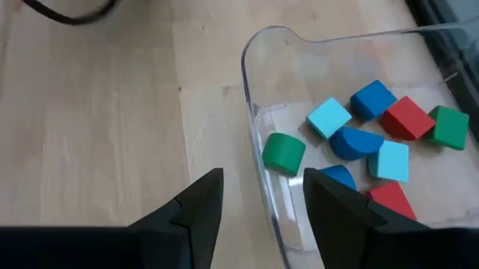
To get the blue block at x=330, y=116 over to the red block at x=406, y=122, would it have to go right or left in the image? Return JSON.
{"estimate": "right"}
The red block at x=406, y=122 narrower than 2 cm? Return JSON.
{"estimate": false}
